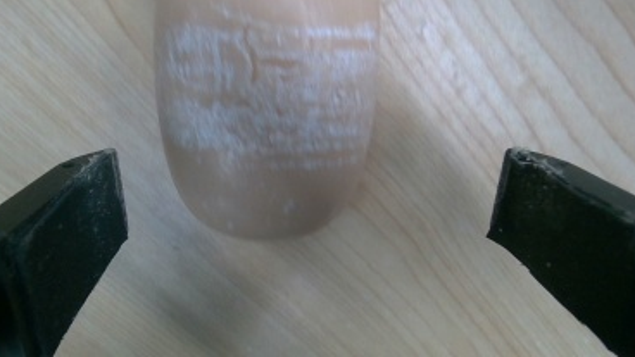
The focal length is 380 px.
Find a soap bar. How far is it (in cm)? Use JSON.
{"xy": [268, 88], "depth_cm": 8.9}
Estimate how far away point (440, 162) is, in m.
0.117
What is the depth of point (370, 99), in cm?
8.9
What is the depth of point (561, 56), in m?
0.106
